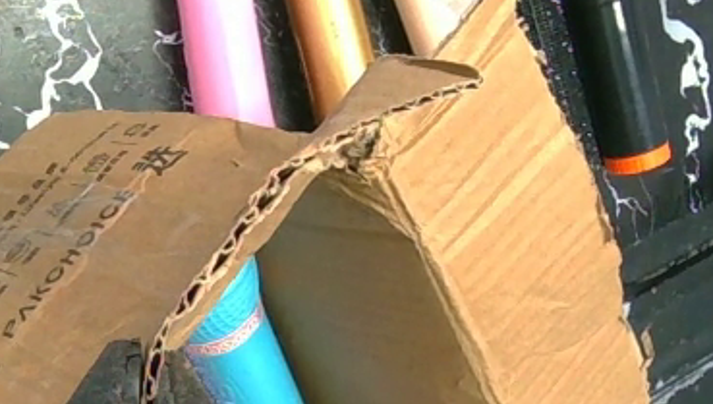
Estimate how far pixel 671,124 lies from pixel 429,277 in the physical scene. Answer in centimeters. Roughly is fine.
34 cm
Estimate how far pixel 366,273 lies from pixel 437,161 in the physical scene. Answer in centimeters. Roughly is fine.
5 cm
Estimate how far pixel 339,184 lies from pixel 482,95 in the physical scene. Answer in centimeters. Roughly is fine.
5 cm
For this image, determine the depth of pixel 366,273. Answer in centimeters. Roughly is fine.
27 cm
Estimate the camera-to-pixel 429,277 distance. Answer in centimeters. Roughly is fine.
26 cm
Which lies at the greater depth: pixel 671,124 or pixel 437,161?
pixel 671,124
